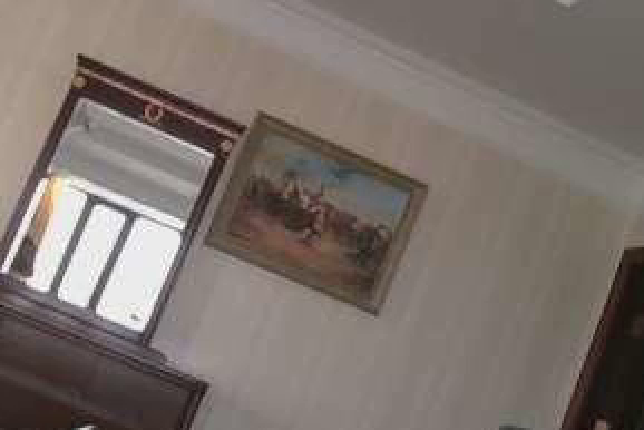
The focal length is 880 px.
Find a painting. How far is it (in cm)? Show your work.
Location: (310, 210)
Edges: (233, 178), (402, 248)
Apparent size = sqrt((402 - 233)^2 + (248 - 178)^2) = 183 px
Real size ≈ 78.9 cm
Depth = focal length * real size / apparent size = 880 * 78.9 / 183 = 379.4 cm
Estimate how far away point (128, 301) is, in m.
3.59
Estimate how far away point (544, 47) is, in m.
3.31
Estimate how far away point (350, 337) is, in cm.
375.5
